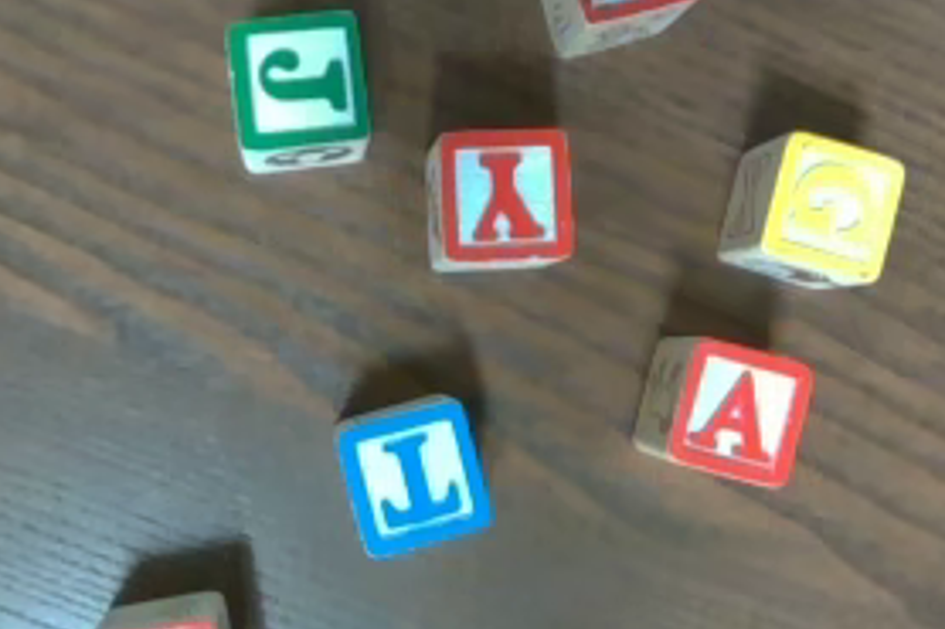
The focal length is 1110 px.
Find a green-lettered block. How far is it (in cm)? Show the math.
Pixel: (294, 52)
Edge pixels: (232, 100), (364, 84)
Size in pixels = √((364 − 232)² + (100 − 84)²) = 133 px
Physical size ≈ 3.0 cm
Depth = focal length × physical size ÷ size in pixels = 1110 × 3.0 ÷ 133 = 25.0 cm
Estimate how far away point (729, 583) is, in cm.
28.9
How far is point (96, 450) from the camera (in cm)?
27.7
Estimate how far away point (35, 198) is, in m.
0.276
